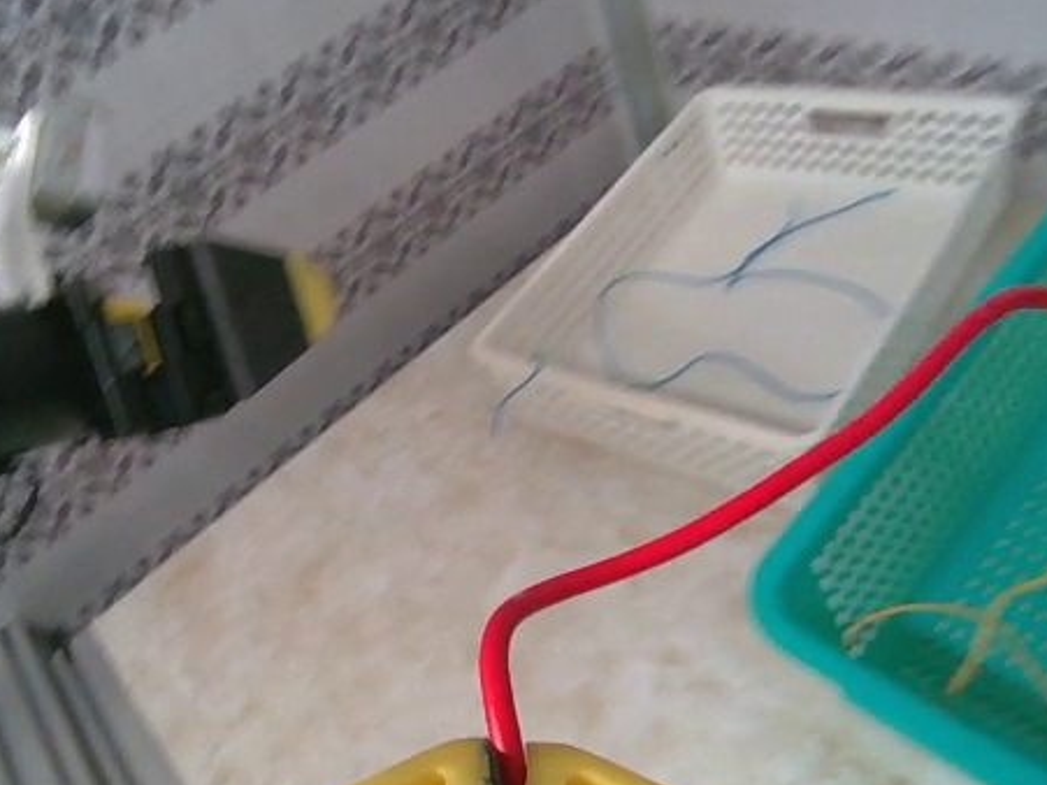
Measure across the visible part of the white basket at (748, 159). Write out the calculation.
Actual size ~ 34.7 cm
Edge pixels: (604, 444), (927, 95)
Apparent size = sqrt((927 - 604)**2 + (444 - 95)**2) = 476 px
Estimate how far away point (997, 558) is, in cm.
48.6
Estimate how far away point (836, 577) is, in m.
0.439
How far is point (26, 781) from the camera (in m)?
0.611
